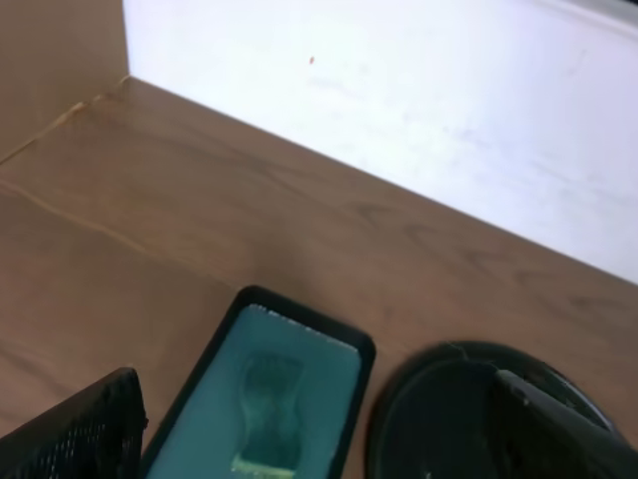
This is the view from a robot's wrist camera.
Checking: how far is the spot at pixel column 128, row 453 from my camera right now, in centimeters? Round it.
About 9 centimeters.
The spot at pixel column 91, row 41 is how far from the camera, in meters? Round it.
Roughly 0.72 meters from the viewpoint.
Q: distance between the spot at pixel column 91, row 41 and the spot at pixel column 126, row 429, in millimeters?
It comes to 811 millimeters.
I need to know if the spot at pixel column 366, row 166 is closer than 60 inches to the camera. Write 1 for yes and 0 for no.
1
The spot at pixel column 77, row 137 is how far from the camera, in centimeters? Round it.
That's 71 centimeters.
